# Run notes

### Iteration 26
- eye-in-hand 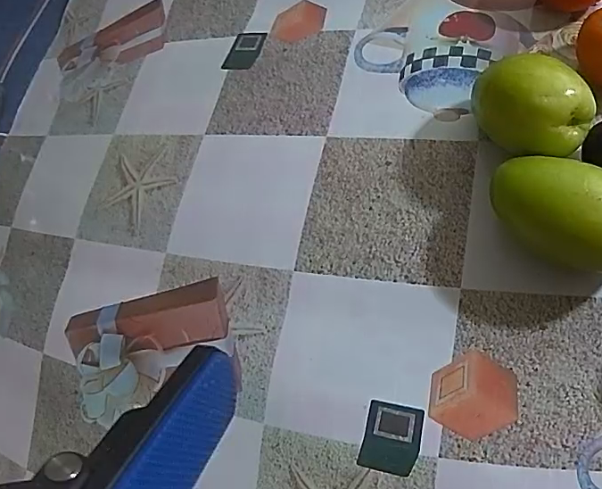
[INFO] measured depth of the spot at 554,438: 16.0 cm
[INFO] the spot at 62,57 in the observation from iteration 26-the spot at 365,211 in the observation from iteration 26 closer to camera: the spot at 365,211 in the observation from iteration 26
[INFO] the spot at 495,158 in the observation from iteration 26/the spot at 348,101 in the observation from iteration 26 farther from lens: the spot at 348,101 in the observation from iteration 26

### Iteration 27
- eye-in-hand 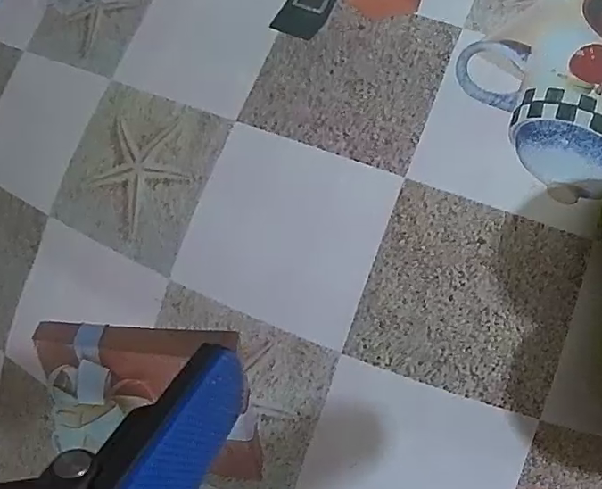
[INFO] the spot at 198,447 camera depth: 10.0 cm
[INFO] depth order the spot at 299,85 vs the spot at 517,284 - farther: the spot at 299,85

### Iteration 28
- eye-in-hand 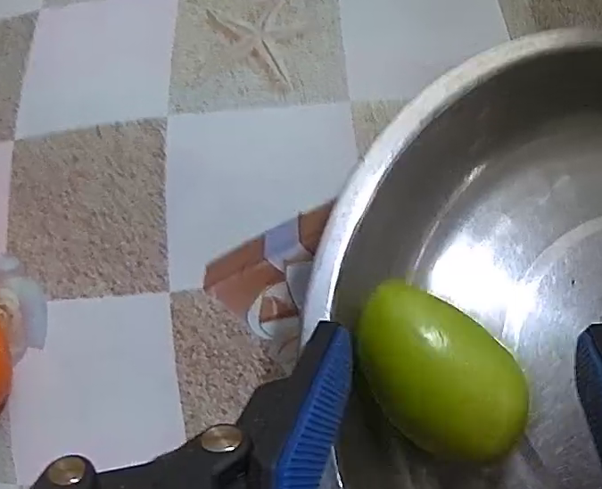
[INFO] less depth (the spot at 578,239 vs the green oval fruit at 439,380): the green oval fruit at 439,380
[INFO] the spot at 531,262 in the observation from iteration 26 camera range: 18.5 cm
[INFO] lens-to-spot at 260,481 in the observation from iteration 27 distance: 17.5 cm
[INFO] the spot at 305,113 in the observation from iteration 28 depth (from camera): 19.1 cm
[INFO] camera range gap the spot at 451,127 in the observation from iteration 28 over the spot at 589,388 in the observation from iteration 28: 6.0 cm
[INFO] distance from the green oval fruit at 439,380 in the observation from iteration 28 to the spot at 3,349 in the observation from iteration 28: 13.6 cm
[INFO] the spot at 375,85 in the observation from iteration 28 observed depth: 19.4 cm
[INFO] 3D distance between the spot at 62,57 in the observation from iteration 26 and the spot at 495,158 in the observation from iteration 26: 30.9 cm
